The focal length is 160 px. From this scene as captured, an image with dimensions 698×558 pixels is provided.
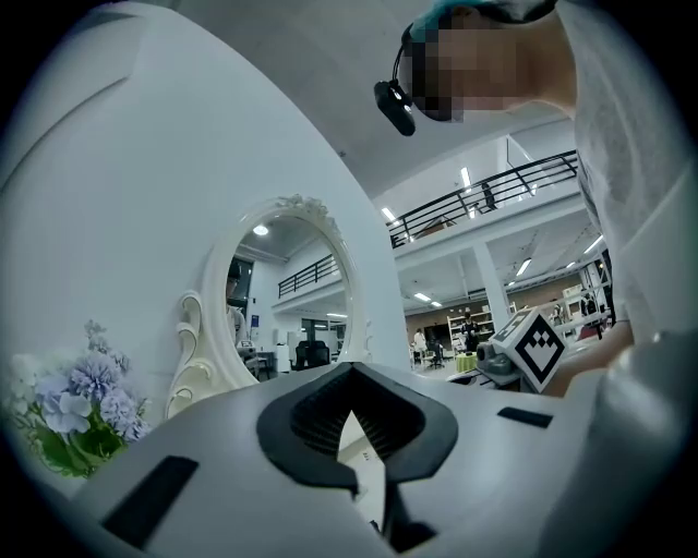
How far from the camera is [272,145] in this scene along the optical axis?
0.460m

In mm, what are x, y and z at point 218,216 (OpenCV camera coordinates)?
(-308, -152, 315)

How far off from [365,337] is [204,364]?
52.7 centimetres

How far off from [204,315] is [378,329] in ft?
2.219

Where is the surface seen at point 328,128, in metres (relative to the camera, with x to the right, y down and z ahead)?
(-0.427, -3.308, 2.785)

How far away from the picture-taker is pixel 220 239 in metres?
0.309

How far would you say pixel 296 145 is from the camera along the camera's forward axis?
562 mm

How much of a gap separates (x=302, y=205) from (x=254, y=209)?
0.627 feet

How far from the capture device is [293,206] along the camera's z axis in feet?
1.680

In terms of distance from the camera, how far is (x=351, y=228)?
0.752 meters

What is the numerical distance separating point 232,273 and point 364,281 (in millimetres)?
521

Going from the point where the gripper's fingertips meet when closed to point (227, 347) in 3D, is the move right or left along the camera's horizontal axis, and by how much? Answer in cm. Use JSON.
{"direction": "left", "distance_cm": 24.9}

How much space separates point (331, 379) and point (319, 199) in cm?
62.8

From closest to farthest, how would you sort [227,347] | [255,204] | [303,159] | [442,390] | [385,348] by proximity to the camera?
[442,390], [227,347], [255,204], [303,159], [385,348]

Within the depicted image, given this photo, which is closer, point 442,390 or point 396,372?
point 442,390

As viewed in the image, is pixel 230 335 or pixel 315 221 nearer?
pixel 230 335

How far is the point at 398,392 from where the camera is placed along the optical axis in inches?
2.58

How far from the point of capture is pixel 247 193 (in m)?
0.374

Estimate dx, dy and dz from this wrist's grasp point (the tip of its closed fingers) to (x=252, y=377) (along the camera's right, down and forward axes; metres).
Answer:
(-0.213, 0.156, 0.181)

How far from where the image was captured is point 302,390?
69 mm

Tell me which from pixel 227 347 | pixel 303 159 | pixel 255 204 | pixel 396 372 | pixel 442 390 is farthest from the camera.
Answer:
pixel 303 159

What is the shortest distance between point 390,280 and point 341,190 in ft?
2.090

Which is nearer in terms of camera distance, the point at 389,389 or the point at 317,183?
the point at 389,389

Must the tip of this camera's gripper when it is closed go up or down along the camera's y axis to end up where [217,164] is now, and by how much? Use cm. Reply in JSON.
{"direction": "up", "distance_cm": 36.9}

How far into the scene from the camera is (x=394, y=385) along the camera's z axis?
73 millimetres

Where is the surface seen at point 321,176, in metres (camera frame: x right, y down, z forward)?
(-0.121, -0.464, 0.652)

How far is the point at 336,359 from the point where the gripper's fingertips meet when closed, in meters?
0.482
